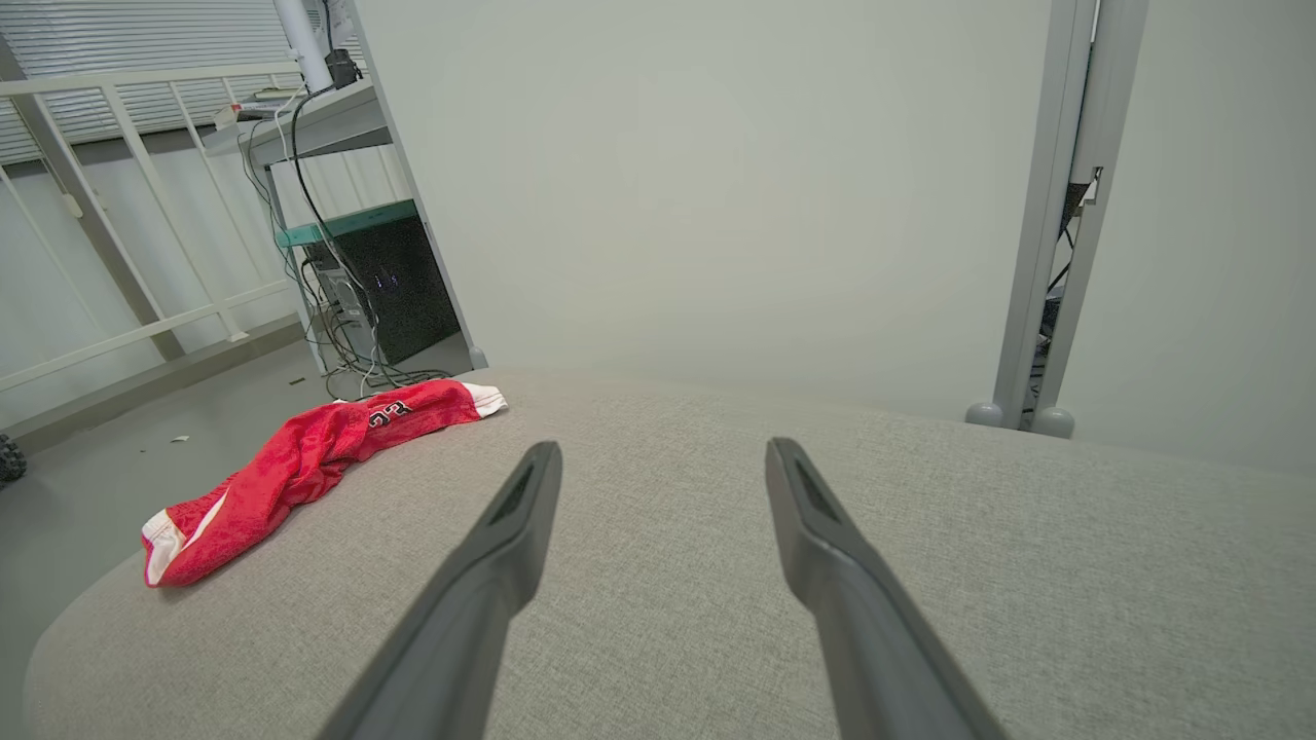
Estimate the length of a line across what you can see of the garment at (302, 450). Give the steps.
Real size: about 6.8 cm
Opposite edges: (286, 422), (325, 491)
Size in the image = sqrt((325 - 286)^2 + (491 - 422)^2) = 79 px
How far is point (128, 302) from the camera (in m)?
1.77
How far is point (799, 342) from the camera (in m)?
0.70
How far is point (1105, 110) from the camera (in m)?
0.44
